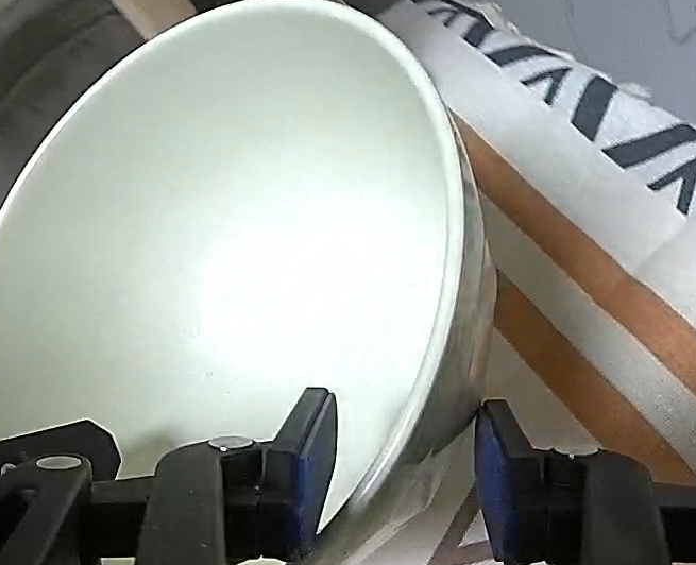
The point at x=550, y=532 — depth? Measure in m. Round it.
Approx. 0.09 metres
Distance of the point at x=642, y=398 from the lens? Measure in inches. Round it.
Approx. 9 inches
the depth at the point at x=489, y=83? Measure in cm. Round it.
Approx. 33 centimetres
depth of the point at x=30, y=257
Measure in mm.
Approx. 198 millimetres
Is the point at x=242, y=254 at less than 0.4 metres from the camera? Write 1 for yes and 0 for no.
1
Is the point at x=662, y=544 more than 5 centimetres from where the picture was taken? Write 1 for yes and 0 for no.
1
